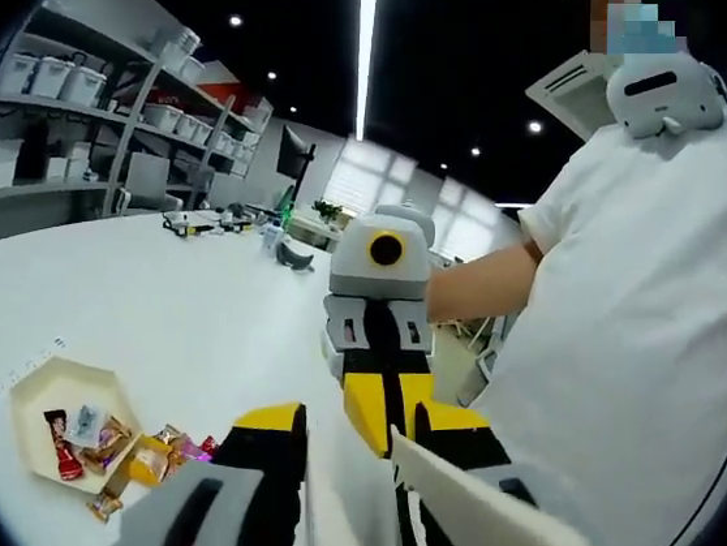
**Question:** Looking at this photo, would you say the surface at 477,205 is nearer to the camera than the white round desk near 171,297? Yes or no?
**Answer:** no

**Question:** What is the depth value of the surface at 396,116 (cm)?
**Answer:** 413.9 cm

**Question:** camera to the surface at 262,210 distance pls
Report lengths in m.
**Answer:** 1.979 m

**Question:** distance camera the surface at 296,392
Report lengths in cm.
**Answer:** 46.1 cm

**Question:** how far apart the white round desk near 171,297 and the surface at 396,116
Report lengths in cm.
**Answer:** 463.0 cm

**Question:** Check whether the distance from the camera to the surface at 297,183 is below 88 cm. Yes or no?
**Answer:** no

